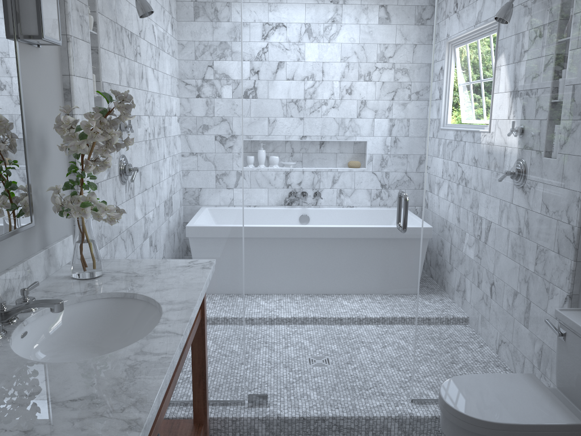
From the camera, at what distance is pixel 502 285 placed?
4.90 metres

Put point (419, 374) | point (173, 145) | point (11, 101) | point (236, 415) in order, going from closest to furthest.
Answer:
1. point (11, 101)
2. point (236, 415)
3. point (419, 374)
4. point (173, 145)

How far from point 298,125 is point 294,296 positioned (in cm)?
232

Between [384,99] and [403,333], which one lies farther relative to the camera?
[384,99]

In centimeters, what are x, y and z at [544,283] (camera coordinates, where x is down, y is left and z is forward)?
(61, -235, 465)

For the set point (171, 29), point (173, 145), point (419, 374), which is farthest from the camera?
point (171, 29)

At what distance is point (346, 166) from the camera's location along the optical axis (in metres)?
6.41

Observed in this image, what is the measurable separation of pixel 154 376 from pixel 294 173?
5.17 meters

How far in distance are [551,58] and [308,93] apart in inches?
111

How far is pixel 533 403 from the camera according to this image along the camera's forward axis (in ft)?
6.14

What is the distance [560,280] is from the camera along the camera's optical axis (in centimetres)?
460

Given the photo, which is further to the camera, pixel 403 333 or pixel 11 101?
pixel 403 333

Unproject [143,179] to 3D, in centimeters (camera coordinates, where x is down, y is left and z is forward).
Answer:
(-41, 158, 540)

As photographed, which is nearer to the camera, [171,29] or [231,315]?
[231,315]

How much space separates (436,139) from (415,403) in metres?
4.43

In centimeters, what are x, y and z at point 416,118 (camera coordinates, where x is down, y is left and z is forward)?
(-130, -165, 656)

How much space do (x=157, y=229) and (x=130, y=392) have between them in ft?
14.8

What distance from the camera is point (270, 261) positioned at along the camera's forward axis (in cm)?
536

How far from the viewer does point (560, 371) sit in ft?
6.76

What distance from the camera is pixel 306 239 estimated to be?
5371mm

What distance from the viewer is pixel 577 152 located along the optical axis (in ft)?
15.9

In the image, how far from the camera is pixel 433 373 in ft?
14.6

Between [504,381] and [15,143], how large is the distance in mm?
2032
